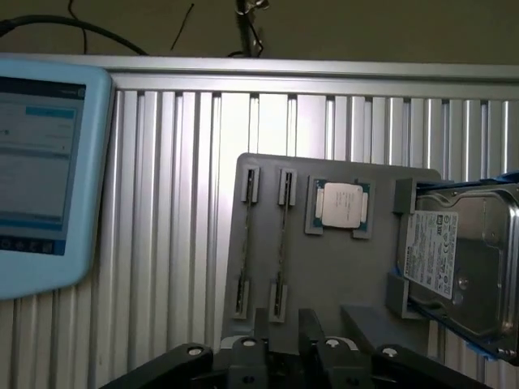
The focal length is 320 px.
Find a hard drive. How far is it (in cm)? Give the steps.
Pixel: (458, 255)
Edge pixels: (458, 187), (458, 333)
Size in the image = 333 − 187 = 146 px
Real size ≈ 10.1 cm
Depth = focal length × real size / size in the image = 320 × 10.1 / 146 = 22.1 cm
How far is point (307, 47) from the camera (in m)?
1.239
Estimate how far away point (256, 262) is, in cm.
32.1
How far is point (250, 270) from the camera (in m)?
0.320
